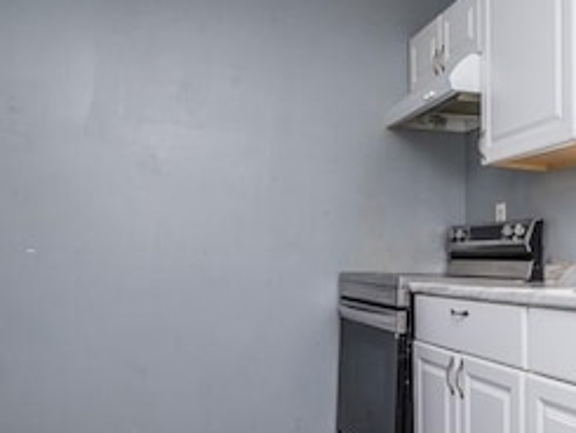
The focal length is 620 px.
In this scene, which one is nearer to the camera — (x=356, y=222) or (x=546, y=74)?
(x=546, y=74)

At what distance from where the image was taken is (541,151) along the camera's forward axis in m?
1.97

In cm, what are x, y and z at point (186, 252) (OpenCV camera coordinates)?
(-38, 17, 287)

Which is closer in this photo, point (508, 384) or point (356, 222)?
point (508, 384)

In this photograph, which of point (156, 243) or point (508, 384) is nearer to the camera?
point (508, 384)

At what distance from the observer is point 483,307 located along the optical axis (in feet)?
5.57

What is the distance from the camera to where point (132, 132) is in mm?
2867

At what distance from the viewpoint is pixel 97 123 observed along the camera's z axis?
285 cm

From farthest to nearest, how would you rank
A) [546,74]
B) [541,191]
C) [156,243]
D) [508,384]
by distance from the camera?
[156,243]
[541,191]
[546,74]
[508,384]

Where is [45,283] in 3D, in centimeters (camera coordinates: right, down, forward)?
(-87, 28, 277)

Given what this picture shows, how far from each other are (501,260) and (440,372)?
2.38 ft

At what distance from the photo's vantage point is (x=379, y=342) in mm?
2410

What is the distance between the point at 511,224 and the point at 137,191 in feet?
5.06

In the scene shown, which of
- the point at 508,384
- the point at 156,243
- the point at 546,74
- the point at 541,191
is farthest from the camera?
the point at 156,243

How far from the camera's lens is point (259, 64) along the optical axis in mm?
2991

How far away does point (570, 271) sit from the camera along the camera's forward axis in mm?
2131

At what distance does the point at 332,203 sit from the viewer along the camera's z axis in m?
3.00

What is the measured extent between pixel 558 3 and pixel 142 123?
1755 millimetres

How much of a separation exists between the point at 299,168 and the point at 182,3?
0.83 meters

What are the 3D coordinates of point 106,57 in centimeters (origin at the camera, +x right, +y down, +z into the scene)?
(-66, -62, 287)

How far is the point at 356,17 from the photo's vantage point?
3.10 meters

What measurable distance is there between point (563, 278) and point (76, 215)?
76.0 inches

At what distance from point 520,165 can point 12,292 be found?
201 cm
